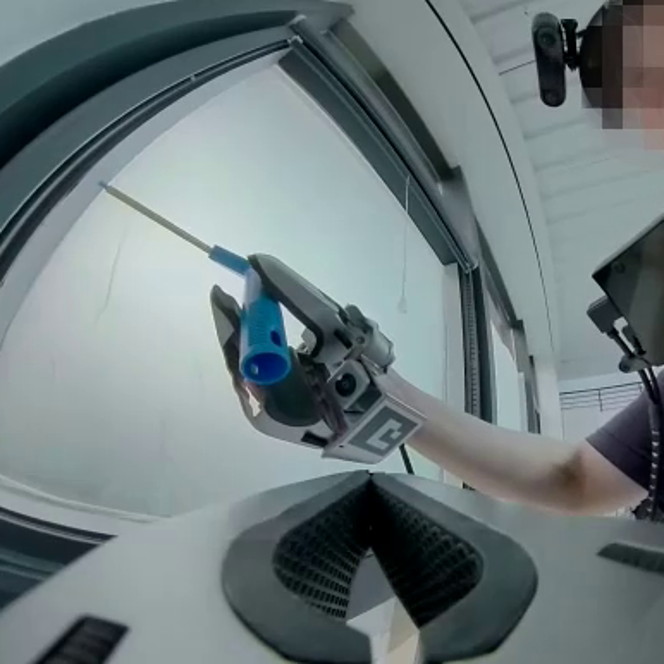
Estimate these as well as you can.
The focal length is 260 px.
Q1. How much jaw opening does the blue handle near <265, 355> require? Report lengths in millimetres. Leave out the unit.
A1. 29

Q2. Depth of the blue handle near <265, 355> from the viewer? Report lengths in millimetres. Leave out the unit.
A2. 157

